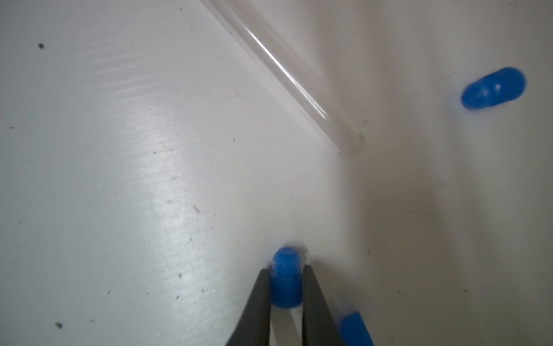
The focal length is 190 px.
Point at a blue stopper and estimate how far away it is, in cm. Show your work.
Pixel: (287, 260)
Edges: (270, 278), (301, 277)
Span in pixels = √((301 - 270)² + (278 - 277)²) = 31 px
Real span ≈ 1.4 cm
Depth = focal length · real span / span in pixels = 190 · 1.4 / 31 = 8.6 cm
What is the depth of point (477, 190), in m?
0.114
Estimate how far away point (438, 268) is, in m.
0.111
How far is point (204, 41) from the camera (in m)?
0.098
